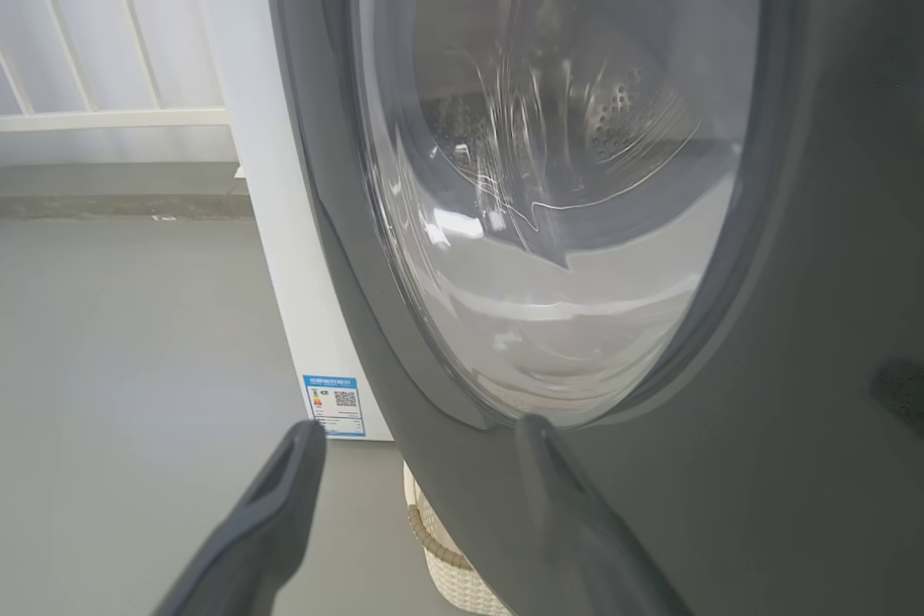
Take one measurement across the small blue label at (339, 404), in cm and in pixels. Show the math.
Actual span ~ 6.4 cm
Endpoints: (311, 410), (360, 401)
Span in pixels = sqrt((360 - 311)**2 + (410 - 401)**2) = 50 px
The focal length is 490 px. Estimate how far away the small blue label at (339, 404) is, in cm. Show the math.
Depth = focal length * actual span / span in pixels = 490 * 6.4 / 50 = 62.7 cm
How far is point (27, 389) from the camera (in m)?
0.776
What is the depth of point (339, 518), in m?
0.582
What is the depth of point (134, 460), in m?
0.658
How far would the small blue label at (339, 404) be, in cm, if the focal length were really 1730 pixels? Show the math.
Depth = focal length * actual span / span in pixels = 1730 * 6.4 / 50 = 221.4 cm
